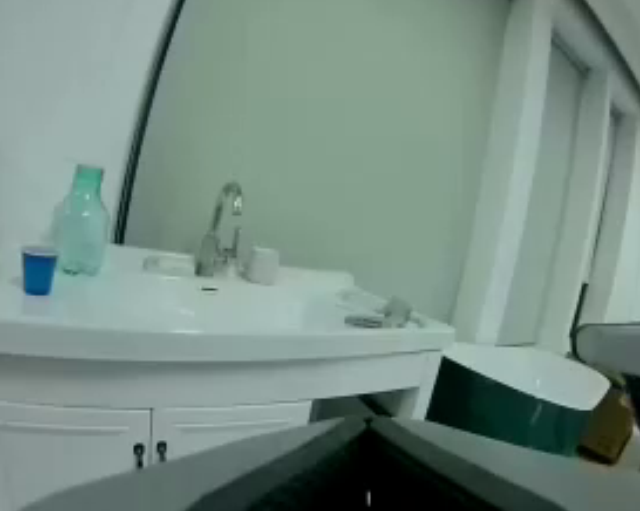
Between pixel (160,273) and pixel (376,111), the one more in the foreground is pixel (160,273).
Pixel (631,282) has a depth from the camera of 103 inches.
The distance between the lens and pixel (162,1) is 32 inches.
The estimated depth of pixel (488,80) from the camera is 63 inches.
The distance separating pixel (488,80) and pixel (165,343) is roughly 74 inches.
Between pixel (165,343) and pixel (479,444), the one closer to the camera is pixel (479,444).
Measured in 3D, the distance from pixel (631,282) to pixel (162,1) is 156 inches.
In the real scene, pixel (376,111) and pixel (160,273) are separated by 39 inches, point to point.
